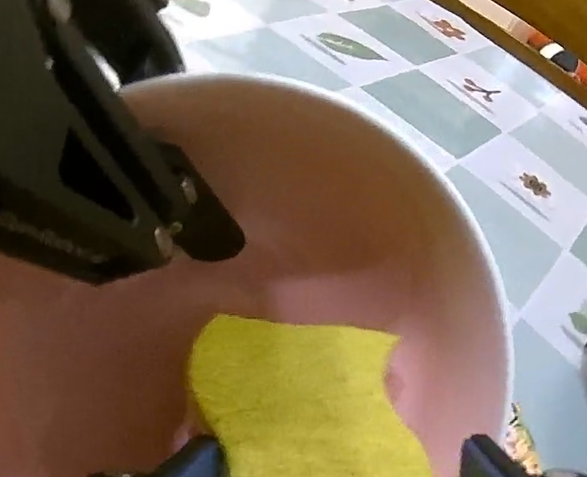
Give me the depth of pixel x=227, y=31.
46.9 centimeters

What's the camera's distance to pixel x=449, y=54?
58.5 centimeters

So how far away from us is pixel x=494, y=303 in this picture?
15.0 centimeters

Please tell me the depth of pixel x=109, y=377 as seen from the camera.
16.7 centimeters

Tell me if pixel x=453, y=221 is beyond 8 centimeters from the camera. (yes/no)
yes

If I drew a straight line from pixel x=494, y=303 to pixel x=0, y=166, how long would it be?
12.2 centimeters

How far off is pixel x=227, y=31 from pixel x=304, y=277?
33.8 centimeters

